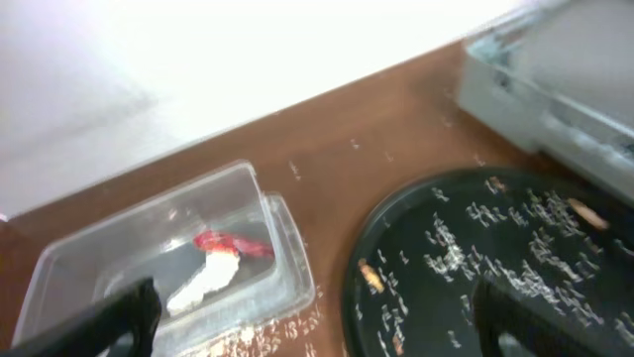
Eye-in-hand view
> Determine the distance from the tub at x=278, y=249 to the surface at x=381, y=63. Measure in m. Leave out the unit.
0.499
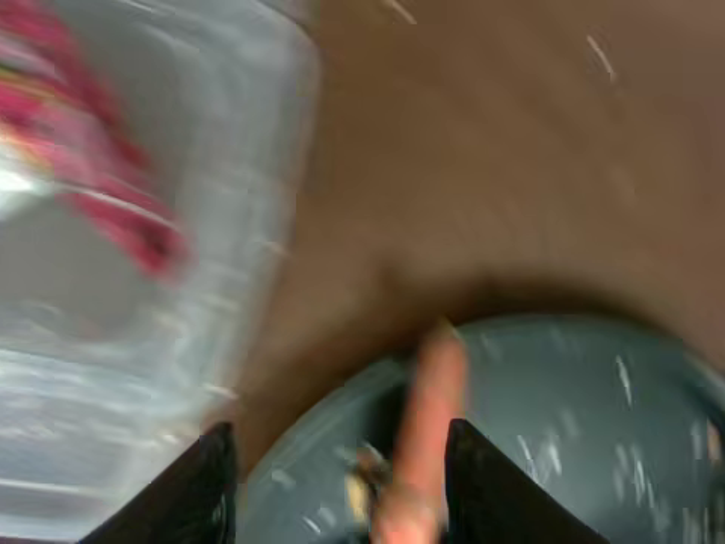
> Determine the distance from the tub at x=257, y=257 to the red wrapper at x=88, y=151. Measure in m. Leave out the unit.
0.086
